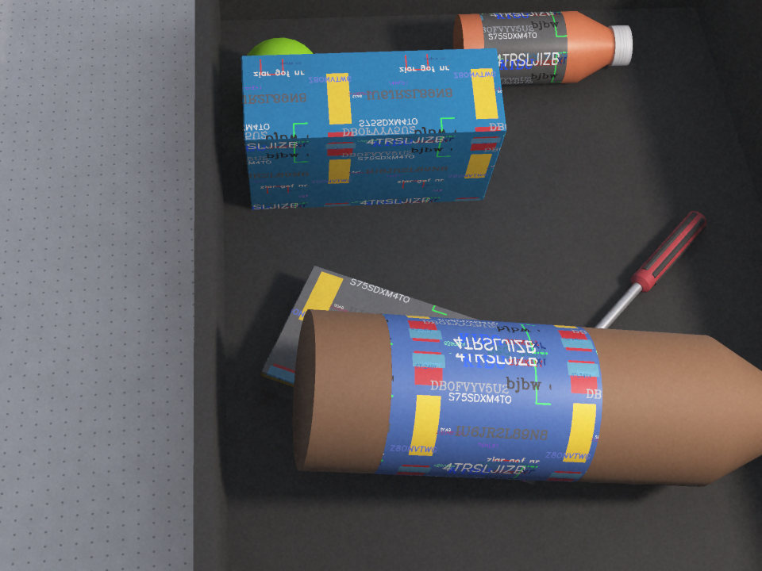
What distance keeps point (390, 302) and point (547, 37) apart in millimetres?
245

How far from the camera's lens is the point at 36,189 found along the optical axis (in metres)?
0.838

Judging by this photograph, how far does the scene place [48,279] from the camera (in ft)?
2.610

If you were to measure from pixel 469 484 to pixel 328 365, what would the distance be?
0.516 feet

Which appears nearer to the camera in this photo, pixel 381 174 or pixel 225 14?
pixel 381 174

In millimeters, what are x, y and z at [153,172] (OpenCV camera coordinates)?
(-162, -81, 850)

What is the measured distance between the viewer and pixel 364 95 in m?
0.749

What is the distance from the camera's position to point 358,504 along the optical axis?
2.335 feet

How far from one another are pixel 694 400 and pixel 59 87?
52.1cm

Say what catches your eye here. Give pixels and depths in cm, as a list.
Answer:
- screwdriver (659, 262): 80.2 cm
- box (371, 127): 74.2 cm

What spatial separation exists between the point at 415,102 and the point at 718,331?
25.2 cm

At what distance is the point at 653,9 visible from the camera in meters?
0.961

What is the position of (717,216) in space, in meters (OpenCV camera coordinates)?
(0.238, -0.049, 0.845)

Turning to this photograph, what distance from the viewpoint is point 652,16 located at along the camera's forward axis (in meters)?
0.957

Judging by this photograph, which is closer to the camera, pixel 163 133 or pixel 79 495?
pixel 79 495

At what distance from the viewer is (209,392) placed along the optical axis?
0.617 metres

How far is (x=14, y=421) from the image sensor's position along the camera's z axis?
0.736 meters

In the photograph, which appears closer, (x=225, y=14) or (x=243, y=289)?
(x=243, y=289)
